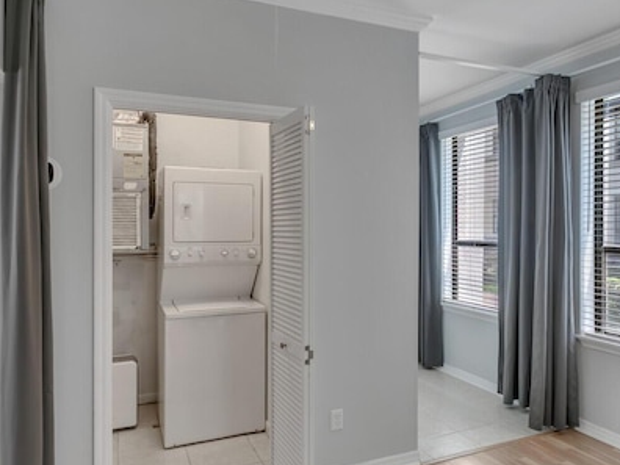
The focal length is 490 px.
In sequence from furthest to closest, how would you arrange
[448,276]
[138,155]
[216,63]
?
[448,276] → [138,155] → [216,63]

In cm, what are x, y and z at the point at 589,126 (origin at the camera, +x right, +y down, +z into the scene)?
(198, -75, 348)

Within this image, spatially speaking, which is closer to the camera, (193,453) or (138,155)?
(193,453)

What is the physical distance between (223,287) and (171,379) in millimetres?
752

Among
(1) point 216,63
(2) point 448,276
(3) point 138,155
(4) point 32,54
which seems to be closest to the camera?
(4) point 32,54

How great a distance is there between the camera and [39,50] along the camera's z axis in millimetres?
2097

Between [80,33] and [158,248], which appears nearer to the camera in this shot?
[80,33]

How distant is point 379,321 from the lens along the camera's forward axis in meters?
2.89

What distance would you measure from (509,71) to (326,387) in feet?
8.29

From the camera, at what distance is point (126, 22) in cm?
236

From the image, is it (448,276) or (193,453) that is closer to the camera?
(193,453)

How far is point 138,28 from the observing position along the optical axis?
93.6 inches

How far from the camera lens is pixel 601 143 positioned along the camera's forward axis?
3.42m

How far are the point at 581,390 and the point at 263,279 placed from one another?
2404mm

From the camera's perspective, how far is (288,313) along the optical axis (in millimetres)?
2414

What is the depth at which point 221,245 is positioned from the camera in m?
3.47

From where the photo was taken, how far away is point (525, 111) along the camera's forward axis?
3.70 meters

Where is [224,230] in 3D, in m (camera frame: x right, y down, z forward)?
(-0.60, -0.01, 3.48)

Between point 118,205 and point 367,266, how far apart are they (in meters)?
1.98

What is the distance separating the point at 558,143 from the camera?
11.4ft

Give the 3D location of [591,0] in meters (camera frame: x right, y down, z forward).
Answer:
(1.57, -1.29, 2.74)

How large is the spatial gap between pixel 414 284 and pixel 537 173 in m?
1.40

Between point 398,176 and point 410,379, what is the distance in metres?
1.23
